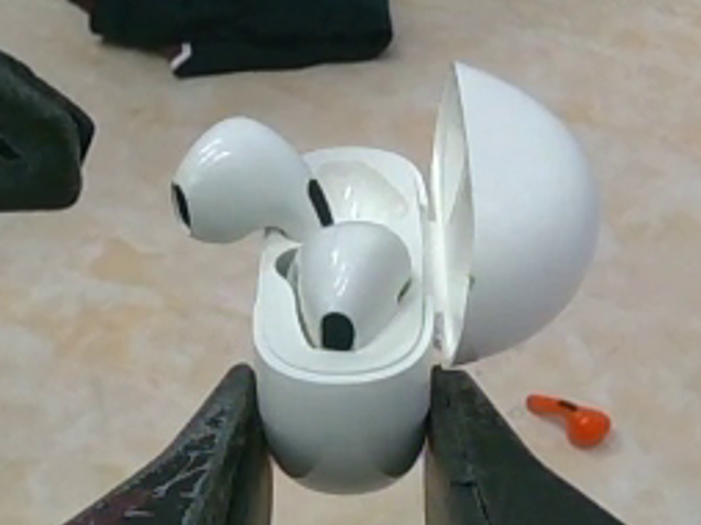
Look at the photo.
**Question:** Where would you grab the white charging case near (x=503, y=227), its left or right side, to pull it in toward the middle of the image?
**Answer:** left

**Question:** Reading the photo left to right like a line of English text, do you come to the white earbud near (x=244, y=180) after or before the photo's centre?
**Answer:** before

